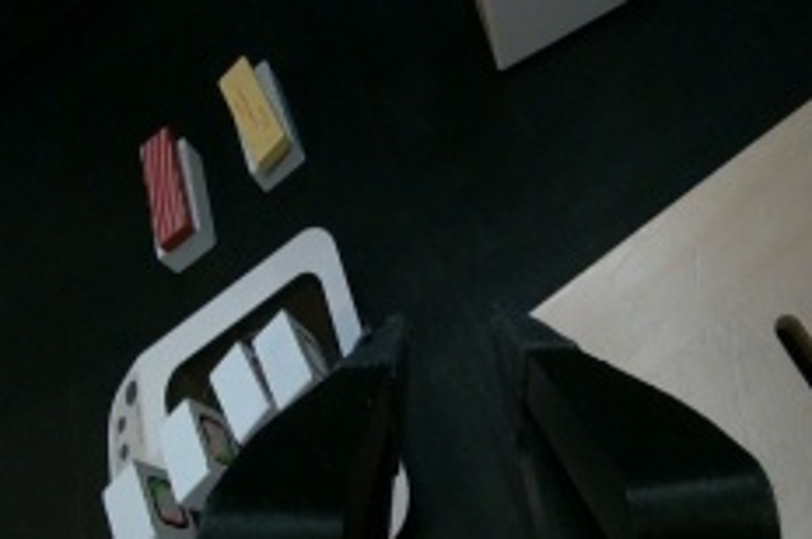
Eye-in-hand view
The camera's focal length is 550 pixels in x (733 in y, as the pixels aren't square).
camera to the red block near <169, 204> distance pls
40.1 centimeters
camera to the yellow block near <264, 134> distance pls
39.1 centimeters
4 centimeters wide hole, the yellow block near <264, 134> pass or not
yes
